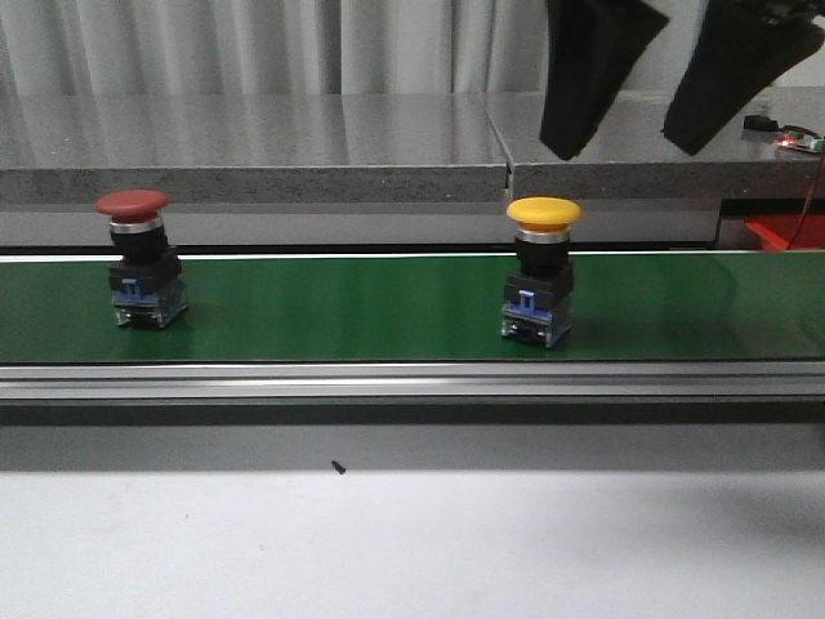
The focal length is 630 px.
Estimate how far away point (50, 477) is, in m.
0.356
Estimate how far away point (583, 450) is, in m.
0.373
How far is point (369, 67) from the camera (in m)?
1.234
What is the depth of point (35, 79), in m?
1.266
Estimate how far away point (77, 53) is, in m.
1.322
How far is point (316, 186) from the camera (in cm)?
65.1
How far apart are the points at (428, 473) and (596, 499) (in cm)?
9.1
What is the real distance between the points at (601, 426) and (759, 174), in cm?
38.4
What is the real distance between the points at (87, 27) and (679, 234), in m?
1.172
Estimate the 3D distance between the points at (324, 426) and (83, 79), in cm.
126.1
